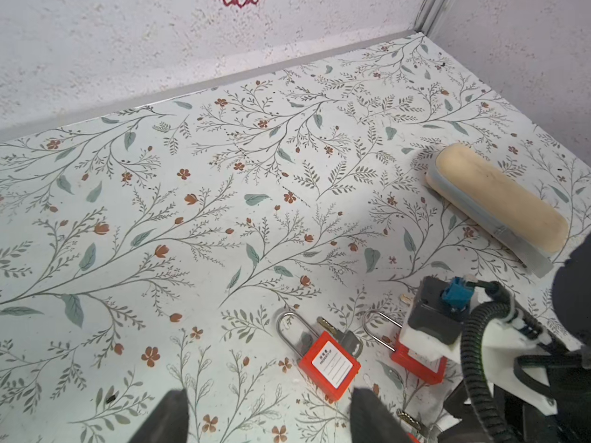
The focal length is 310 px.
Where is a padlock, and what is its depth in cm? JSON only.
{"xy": [328, 364], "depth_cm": 29.4}
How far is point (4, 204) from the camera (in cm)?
36.0
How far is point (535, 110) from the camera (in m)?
0.606
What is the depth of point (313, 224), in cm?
39.6
